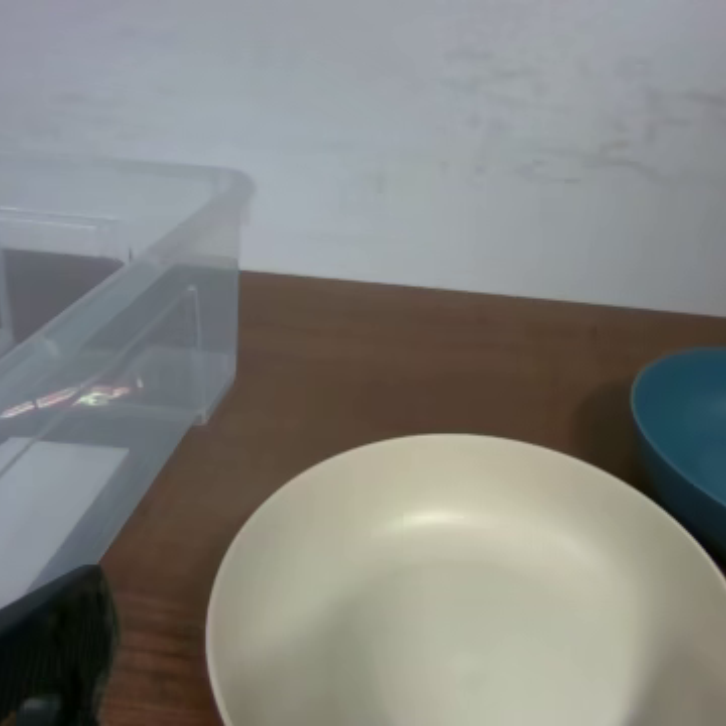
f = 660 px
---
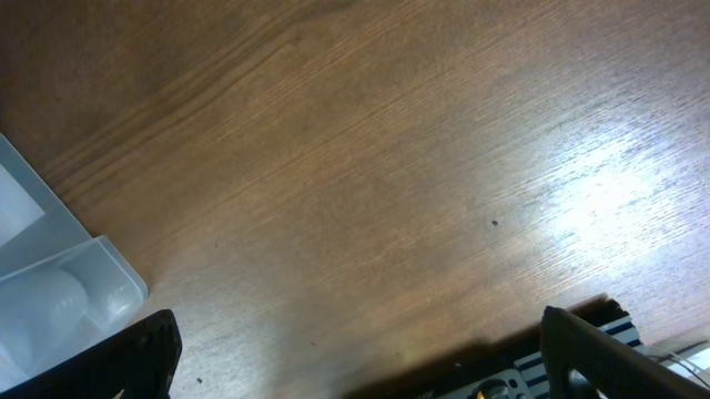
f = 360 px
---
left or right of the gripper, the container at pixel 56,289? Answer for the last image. left
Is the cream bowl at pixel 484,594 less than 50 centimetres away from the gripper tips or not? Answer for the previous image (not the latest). Yes.
